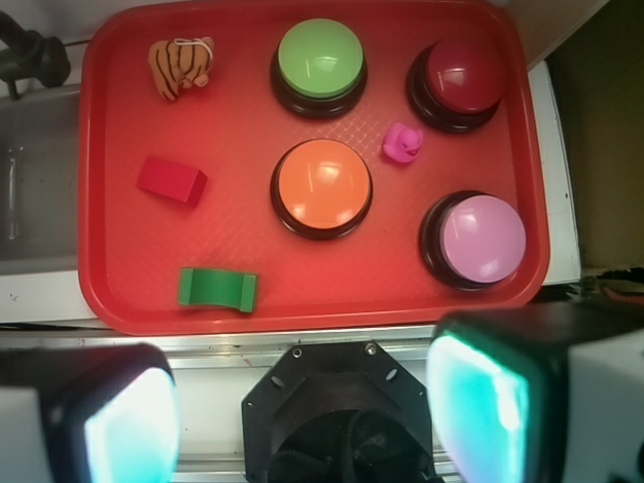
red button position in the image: (464, 79)
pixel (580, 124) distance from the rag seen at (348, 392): not in this picture
